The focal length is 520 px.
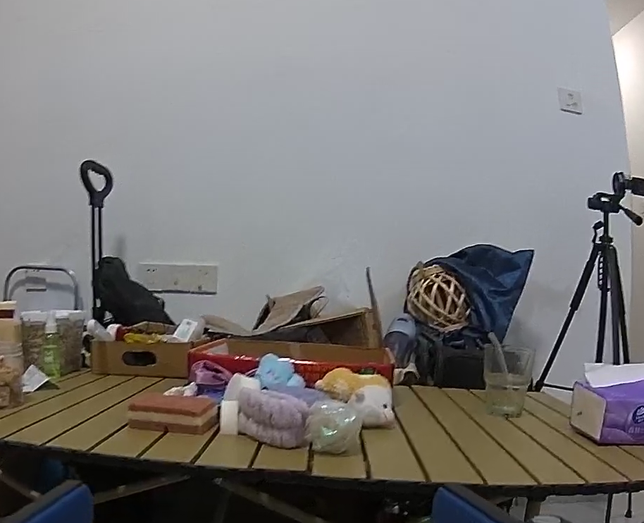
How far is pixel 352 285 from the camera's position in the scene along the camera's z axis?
5.213ft

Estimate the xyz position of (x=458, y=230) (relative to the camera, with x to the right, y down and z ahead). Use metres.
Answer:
(0.423, -0.107, 1.602)

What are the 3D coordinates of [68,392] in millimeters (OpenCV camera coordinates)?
(-415, 204, 770)

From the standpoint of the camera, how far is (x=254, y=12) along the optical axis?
1.655 m

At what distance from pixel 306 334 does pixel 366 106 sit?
872mm

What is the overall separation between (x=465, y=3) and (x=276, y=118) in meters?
0.807

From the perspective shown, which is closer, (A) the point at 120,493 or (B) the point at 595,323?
(A) the point at 120,493

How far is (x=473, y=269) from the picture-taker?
1.424 m

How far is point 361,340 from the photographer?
1.186 m

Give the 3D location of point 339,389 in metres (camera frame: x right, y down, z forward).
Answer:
(0.025, 0.178, 0.720)

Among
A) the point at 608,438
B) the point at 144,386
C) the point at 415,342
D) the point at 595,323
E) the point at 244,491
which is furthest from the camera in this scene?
the point at 595,323

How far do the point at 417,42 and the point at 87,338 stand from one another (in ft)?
4.487

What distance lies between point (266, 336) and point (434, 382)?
357 millimetres

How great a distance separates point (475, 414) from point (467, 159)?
1038 millimetres

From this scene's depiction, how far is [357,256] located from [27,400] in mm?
1083

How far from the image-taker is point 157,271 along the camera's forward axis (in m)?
1.593

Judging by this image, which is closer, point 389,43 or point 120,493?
point 120,493

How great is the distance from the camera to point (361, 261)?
1594mm

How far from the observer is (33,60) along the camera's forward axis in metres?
1.635

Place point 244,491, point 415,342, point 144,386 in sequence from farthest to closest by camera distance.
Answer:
point 415,342 > point 144,386 > point 244,491

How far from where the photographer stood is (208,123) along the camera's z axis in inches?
63.99

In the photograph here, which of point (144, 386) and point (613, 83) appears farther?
point (613, 83)

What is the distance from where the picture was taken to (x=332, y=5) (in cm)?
165.8
